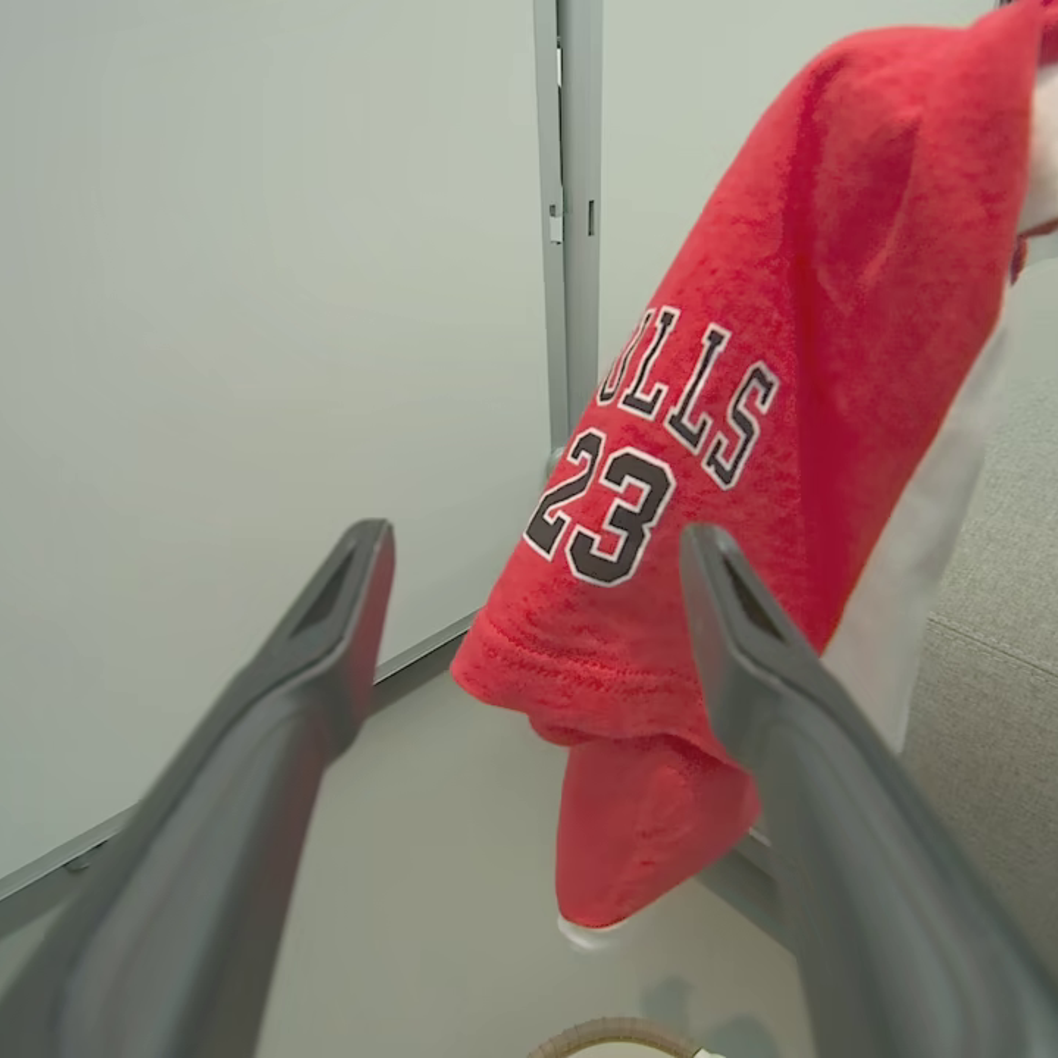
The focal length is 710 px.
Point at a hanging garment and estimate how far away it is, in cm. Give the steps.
Pixel: (794, 293)
Endpoints: (624, 348), (960, 523)
Size in the image = √((960 − 624)² + (523 − 348)²) = 379 px
Actual size ≈ 7.7 cm
Depth = focal length × actual size / size in the image = 710 × 7.7 / 379 = 14.4 cm
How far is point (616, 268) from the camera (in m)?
0.793
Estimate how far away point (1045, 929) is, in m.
0.369
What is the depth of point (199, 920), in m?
0.055
